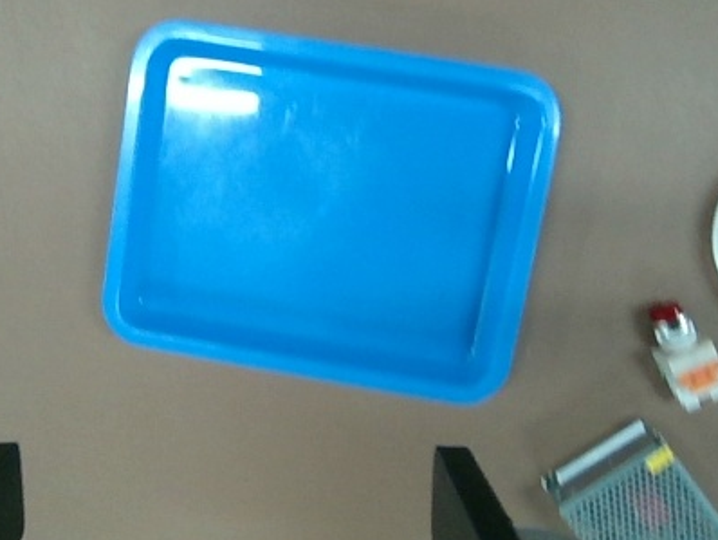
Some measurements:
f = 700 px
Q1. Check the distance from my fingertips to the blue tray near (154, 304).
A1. Around 0.443 m.

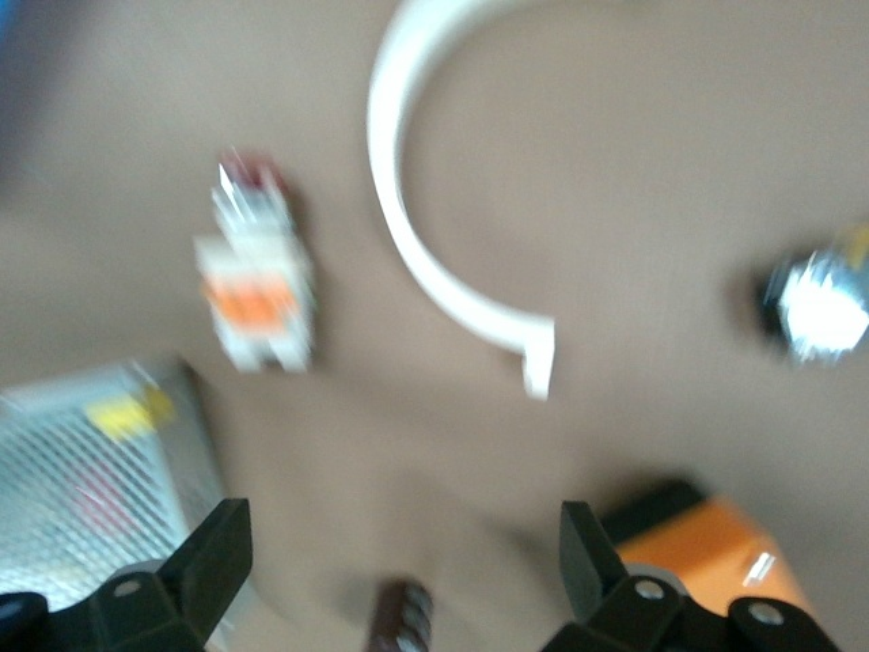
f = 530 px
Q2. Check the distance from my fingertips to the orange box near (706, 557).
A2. Around 0.109 m.

